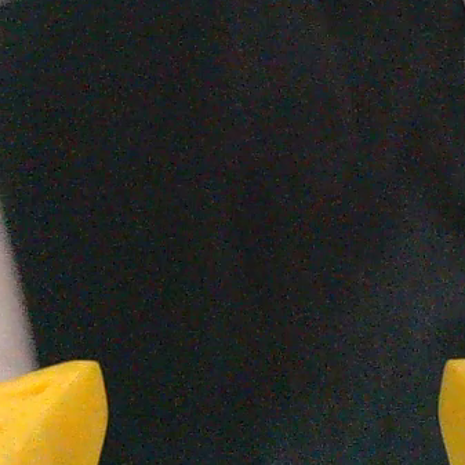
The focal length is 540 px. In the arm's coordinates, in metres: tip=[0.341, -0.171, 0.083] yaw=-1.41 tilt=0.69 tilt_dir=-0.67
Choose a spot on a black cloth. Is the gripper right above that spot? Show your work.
Black cloth: at (273, 211)
Where the gripper would land: (150, 315)
Gap right in the image ≈ 0.039 m
Gap up in the image ≈ 0.026 m
Image right, in the arm's axes = (cos(yaw), sin(yaw)) = (cos(-1.41), sin(-1.41)) = (0.160, -0.987)
Image up, in the arm's axes = (-sin(yaw), cos(yaw)) = (0.987, 0.160)
Move = gap right × image right + gap up × image up = 0.039 × (0.160, -0.987) + 0.026 × (0.987, 0.160) = (0.032, -0.034) m
Goal = tip + move = (0.341, -0.171) + (0.032, -0.034) = (0.373, -0.205) m
Length of the move = √(0.032² + (-0.034)²) = 0.047 m
Lined up (within 0.02 m)? 0.047 ≥ 0.02, so no
